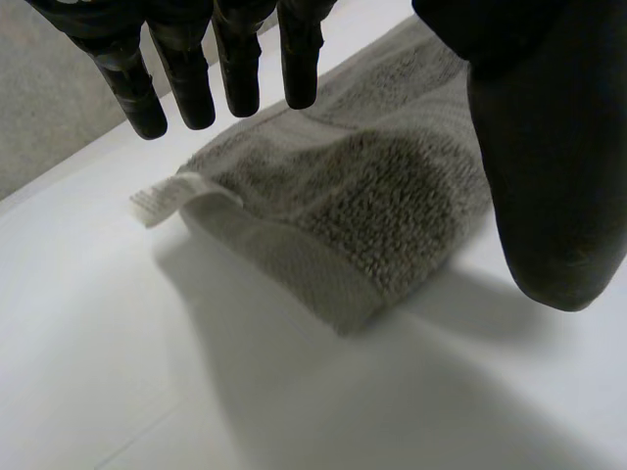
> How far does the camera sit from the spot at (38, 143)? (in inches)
21 inches from the camera.
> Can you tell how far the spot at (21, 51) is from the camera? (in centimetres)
About 48 centimetres.
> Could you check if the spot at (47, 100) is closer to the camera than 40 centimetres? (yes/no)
no
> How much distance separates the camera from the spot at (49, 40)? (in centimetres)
49 centimetres or so.
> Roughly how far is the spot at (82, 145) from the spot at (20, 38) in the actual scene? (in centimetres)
Estimated: 14 centimetres.
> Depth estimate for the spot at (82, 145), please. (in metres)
0.56 metres, roughly.
